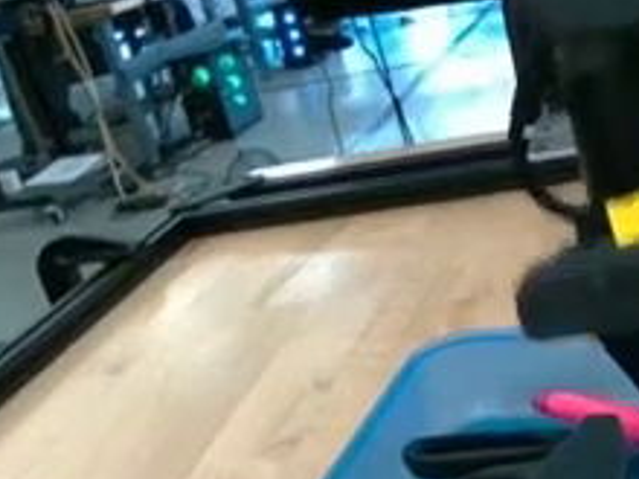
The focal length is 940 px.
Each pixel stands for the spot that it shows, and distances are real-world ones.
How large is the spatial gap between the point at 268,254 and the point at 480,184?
165 mm

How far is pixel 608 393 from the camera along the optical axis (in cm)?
37.5

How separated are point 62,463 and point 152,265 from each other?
0.265 m

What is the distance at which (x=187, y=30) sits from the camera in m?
4.767

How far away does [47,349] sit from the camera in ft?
2.078

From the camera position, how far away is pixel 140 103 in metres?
4.538

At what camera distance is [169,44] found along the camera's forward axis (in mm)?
4557

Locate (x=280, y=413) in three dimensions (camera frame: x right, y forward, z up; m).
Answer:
(-0.017, 0.475, -0.085)

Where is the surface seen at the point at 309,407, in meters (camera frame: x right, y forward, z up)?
(-0.003, 0.472, -0.083)

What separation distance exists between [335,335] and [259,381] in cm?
5.3

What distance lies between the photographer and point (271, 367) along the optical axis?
0.528 m

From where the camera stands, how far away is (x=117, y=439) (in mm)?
499

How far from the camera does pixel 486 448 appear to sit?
347 mm

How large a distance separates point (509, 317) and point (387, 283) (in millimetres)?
115

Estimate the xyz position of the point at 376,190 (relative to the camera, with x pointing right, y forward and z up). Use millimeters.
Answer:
(46, 744, 38)

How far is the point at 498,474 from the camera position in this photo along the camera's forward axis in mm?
332

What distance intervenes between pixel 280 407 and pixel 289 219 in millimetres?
307
